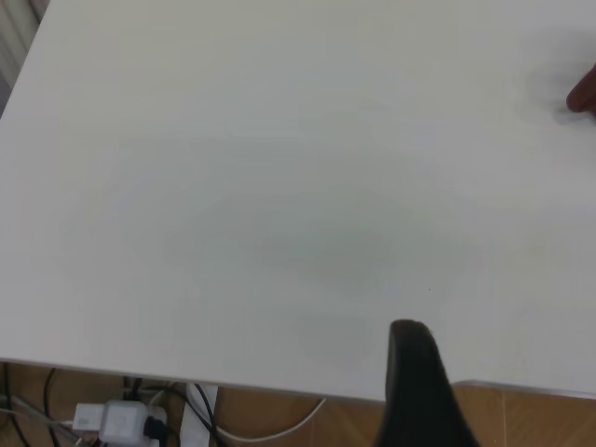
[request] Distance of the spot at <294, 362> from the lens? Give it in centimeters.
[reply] About 46.7 cm
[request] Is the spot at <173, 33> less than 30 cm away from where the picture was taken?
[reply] No
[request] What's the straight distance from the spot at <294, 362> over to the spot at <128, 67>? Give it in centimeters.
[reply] About 35.0 cm
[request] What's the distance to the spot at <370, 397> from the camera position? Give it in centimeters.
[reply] About 45.7 cm
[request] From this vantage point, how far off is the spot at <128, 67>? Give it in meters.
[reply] About 0.593 m
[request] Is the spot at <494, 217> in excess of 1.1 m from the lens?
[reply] No
